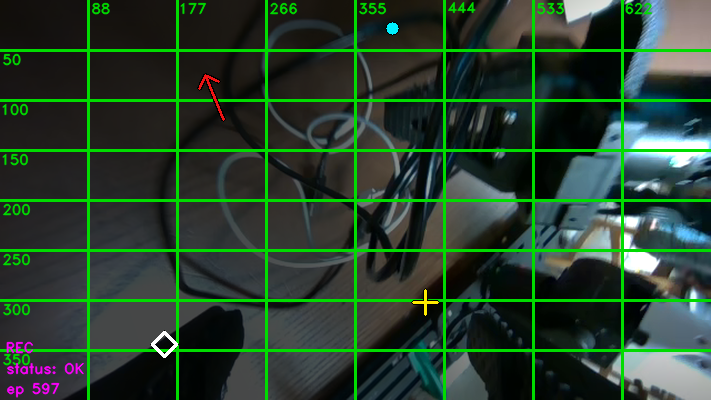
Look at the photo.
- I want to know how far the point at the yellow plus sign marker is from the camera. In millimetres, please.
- Looks like 402 millimeters.
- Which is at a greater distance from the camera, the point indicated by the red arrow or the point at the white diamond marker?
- It would be the point indicated by the red arrow.
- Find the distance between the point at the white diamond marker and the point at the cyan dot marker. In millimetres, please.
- Around 331 millimeters, point to point.
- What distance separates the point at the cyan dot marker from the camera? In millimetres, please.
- Approximately 334 millimeters.
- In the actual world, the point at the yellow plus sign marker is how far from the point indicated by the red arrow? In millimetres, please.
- They're about 311 millimeters apart.
